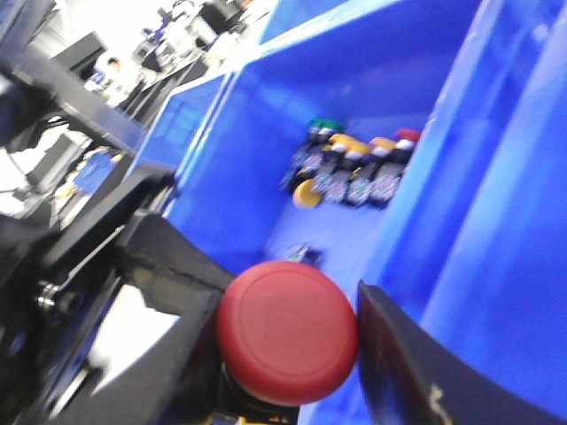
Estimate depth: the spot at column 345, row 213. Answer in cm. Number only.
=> 53
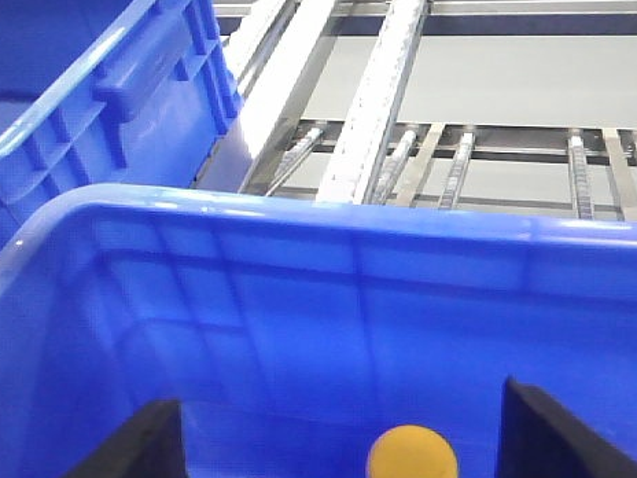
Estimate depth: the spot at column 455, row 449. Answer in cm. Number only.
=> 36
